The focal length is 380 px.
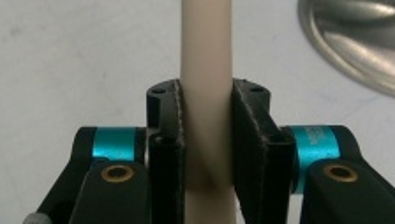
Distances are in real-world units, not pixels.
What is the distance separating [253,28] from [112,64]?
102mm

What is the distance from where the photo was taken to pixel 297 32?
0.273 m

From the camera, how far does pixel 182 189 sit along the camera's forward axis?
78 millimetres

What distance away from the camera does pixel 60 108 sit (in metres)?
0.231

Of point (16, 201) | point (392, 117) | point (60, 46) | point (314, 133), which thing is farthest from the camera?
point (60, 46)

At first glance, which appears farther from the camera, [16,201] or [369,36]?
[369,36]

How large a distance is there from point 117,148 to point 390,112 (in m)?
0.203

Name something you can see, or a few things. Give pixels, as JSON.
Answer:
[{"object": "handle", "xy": [207, 11]}]

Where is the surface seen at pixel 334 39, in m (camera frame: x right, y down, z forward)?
(0.091, -0.049, 0.263)

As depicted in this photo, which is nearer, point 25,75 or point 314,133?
point 314,133

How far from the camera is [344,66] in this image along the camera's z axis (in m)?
0.253

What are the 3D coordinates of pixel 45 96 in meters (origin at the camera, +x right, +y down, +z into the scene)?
(-0.097, -0.010, 0.236)

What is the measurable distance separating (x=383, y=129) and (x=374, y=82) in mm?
32

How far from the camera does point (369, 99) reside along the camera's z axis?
24.1 cm

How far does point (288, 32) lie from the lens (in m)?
0.273

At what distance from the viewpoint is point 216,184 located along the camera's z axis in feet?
0.322

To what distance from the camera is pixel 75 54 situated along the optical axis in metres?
0.257

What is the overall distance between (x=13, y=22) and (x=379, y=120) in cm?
25.8
